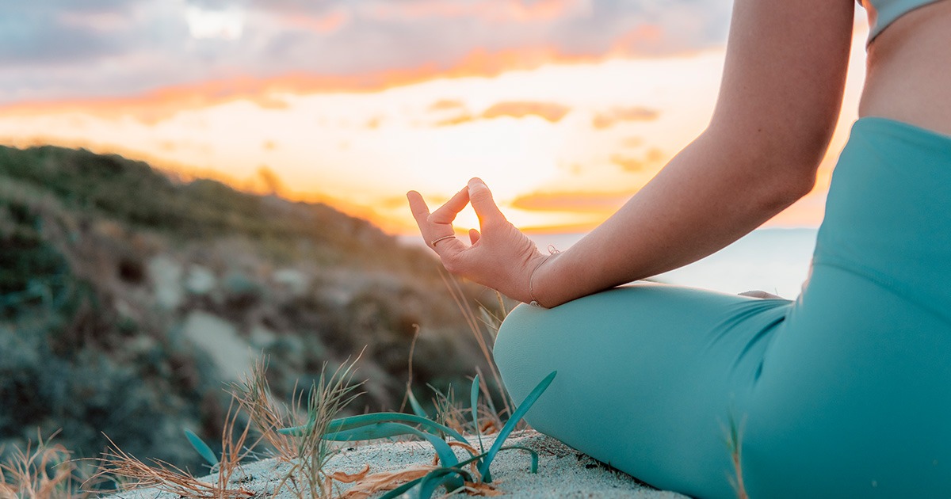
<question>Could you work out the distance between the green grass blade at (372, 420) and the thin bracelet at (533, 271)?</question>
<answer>approx. 17.9 centimeters</answer>
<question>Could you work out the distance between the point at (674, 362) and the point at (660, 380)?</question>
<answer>approx. 1.6 centimeters</answer>
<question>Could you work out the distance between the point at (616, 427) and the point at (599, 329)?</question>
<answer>approx. 7.4 centimeters</answer>
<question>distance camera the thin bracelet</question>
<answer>approx. 81.2 centimeters</answer>
